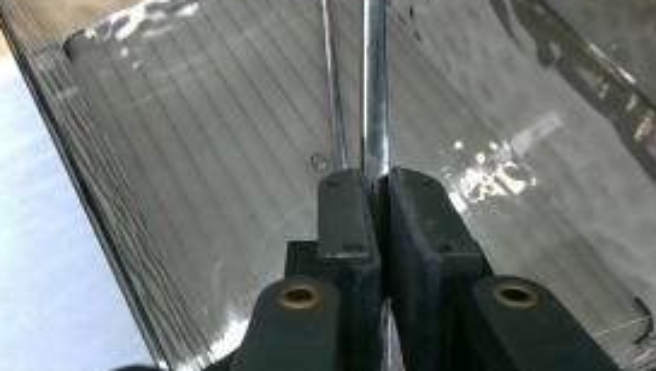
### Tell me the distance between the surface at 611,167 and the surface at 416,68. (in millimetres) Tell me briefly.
Around 101 mm, point to point.

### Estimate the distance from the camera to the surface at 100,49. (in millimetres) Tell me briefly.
About 255 mm from the camera.

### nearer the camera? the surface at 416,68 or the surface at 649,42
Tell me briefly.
The surface at 649,42, I think.

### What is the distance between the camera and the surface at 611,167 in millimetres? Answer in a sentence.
I'd say 177 mm.

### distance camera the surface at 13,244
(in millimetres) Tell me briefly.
Estimated at 215 mm.

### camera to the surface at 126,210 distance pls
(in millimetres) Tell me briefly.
Roughly 207 mm.

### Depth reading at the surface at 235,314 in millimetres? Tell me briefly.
Around 201 mm.

